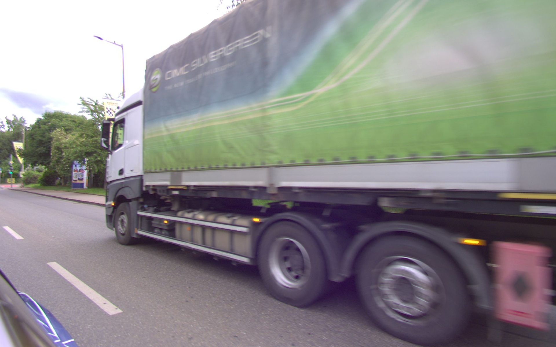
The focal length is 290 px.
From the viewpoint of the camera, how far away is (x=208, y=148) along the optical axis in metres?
4.47

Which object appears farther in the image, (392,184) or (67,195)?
(67,195)

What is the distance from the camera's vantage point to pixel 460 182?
7.58ft

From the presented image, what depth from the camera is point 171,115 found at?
16.9 ft

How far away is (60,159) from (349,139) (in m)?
38.1

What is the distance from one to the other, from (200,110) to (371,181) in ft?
9.77

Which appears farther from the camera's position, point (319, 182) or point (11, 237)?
point (11, 237)

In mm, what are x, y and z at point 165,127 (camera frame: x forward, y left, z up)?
(5500, 2061, 835)

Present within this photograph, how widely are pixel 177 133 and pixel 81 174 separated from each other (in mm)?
31525

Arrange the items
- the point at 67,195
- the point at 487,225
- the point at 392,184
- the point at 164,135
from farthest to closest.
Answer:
1. the point at 67,195
2. the point at 164,135
3. the point at 487,225
4. the point at 392,184

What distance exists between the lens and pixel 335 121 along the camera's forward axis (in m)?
3.07

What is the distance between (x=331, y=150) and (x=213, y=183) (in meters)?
2.11

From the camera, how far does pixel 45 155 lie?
3872 cm

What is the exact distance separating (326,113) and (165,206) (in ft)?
12.8

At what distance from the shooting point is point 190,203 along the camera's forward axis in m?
6.33

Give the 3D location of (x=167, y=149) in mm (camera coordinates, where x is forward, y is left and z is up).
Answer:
(5504, 2030, 417)

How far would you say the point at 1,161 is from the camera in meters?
71.5

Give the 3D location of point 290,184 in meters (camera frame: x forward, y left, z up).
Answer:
(3.45, -0.20, -0.13)

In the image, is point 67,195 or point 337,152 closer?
point 337,152

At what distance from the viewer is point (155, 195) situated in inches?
220

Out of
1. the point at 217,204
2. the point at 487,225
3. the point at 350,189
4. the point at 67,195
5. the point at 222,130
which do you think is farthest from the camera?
the point at 67,195

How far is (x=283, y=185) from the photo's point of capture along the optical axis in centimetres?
355

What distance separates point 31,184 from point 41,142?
18.3 m
